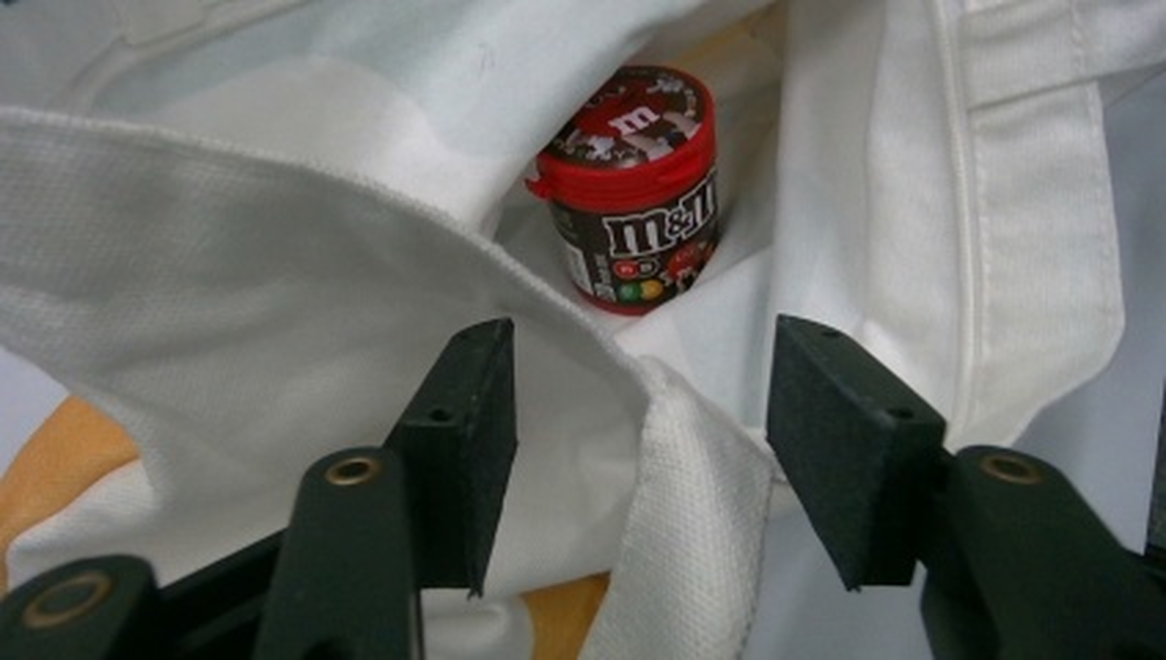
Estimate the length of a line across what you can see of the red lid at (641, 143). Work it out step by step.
Real span ≈ 6.1 cm
Endpoints: (581, 207), (698, 83)
Span in the image = √((698 − 581)² + (207 − 83)²) = 170 px
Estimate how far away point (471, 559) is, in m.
0.074
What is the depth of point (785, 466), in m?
0.097
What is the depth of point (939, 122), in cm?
15.6
